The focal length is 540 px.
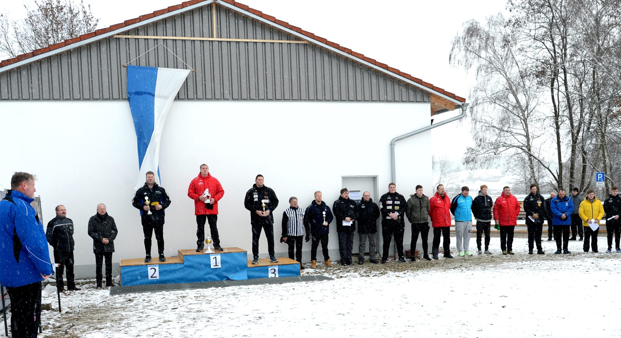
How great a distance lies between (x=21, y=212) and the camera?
4.65 m

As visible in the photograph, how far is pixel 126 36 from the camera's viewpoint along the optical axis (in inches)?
439

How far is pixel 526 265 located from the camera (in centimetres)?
1072

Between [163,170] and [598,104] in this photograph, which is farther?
[598,104]

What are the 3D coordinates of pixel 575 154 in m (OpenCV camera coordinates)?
(13.23, -0.72, 26.70)

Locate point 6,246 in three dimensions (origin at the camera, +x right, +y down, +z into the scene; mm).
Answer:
(-2559, 653, 4650)

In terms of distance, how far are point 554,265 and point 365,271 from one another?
12.1 feet

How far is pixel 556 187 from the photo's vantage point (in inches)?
1202

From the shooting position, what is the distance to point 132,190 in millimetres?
11057

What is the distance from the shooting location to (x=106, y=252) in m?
9.81

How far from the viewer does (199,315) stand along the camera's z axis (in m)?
6.79

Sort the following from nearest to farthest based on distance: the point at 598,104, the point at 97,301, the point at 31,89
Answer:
the point at 97,301 < the point at 31,89 < the point at 598,104

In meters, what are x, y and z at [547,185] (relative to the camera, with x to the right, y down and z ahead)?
(18.33, 1.25, 41.42)

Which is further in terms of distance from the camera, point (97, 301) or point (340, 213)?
point (340, 213)

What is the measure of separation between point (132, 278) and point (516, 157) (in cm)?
2274

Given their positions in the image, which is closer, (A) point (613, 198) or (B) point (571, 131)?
(A) point (613, 198)

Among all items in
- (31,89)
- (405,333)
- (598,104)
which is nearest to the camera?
(405,333)

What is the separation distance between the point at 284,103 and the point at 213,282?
4.28 metres

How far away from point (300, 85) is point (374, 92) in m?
1.70

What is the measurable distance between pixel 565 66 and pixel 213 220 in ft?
70.2

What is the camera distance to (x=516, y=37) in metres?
26.4

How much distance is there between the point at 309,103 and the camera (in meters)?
12.1

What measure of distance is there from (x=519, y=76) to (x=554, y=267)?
60.7 ft
